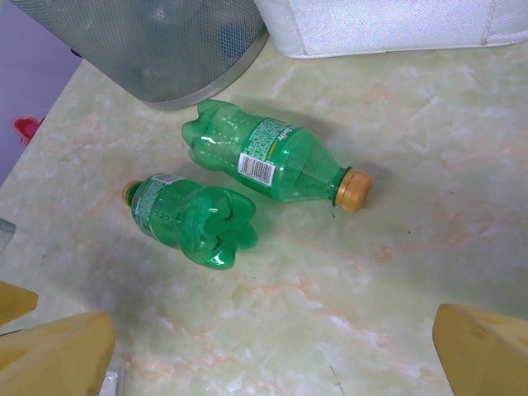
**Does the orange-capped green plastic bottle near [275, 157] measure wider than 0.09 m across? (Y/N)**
N

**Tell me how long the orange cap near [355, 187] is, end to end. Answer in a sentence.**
My estimate is 0.029 m.

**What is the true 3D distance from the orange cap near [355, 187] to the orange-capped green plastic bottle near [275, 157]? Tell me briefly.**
Close to 0.060 m.

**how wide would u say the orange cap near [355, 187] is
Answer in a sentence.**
That'd be about 0.019 m.

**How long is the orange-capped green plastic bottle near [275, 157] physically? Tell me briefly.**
Around 0.157 m long.

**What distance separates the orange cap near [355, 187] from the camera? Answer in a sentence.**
The depth is 0.225 m.

